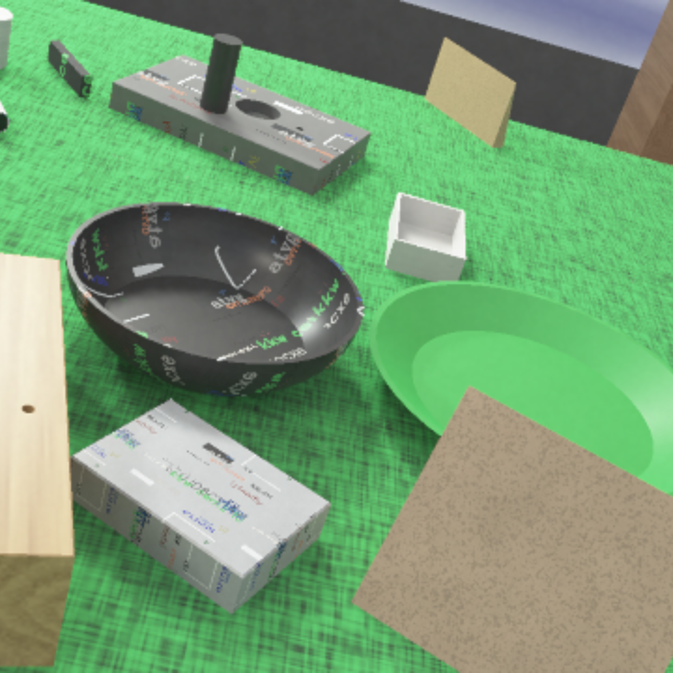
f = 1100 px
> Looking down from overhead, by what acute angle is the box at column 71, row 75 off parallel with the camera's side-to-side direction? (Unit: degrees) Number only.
58
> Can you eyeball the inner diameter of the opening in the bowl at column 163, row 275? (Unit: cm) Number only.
13.2
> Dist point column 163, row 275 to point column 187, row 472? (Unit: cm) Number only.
16.2
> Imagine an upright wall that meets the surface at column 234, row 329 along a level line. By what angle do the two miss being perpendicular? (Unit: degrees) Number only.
0
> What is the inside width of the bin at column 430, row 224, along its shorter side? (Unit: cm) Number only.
4.0
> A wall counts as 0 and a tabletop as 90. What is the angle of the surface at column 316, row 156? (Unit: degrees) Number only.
89
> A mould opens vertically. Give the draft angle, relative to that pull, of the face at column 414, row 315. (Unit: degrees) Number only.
57
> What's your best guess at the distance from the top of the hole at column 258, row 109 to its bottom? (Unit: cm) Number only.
0.8
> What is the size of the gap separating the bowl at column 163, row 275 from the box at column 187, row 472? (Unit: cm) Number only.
1.2
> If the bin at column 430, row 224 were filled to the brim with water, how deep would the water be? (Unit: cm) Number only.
1.8
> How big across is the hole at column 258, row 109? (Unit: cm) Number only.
3.2
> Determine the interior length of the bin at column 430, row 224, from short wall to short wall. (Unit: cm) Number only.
6.4
